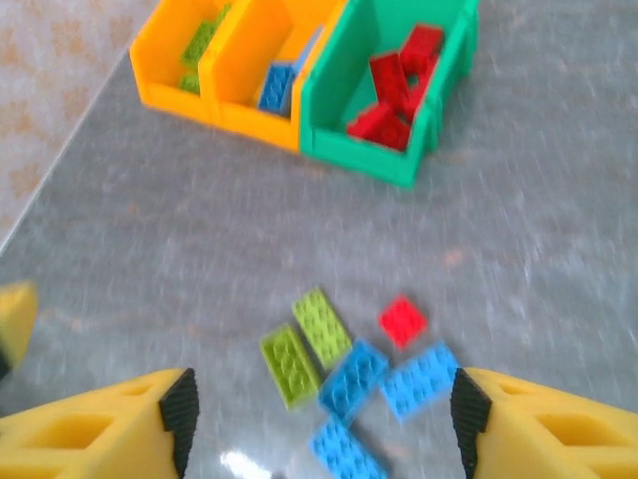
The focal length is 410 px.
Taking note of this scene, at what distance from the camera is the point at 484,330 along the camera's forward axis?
13.37 inches

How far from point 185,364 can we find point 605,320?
378mm

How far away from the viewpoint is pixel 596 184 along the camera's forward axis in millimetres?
344

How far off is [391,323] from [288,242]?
13.7 cm

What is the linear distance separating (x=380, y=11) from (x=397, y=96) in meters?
0.10

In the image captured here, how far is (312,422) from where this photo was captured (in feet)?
1.19

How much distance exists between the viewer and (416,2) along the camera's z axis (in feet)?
1.27

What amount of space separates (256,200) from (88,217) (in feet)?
0.79

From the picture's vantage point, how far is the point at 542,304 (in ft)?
1.09

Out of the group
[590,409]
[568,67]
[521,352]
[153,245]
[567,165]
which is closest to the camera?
[590,409]

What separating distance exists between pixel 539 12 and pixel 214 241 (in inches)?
16.38

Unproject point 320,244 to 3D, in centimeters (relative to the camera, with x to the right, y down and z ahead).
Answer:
(0.1, 0.5, 41.0)

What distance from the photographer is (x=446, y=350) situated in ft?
1.07

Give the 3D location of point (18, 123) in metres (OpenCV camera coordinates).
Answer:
(-0.439, -0.170, 0.593)

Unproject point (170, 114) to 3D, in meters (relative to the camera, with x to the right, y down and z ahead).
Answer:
(-0.195, -0.163, 0.533)

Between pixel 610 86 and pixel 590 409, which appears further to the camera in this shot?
pixel 610 86

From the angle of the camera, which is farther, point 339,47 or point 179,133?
point 179,133

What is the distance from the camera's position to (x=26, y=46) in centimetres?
56.8

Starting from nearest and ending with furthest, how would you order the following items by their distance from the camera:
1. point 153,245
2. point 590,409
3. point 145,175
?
point 590,409 < point 153,245 < point 145,175

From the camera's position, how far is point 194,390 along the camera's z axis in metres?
0.09

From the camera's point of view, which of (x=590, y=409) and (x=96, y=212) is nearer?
(x=590, y=409)

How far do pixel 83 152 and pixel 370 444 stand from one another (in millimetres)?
522

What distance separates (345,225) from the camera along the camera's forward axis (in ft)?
1.34
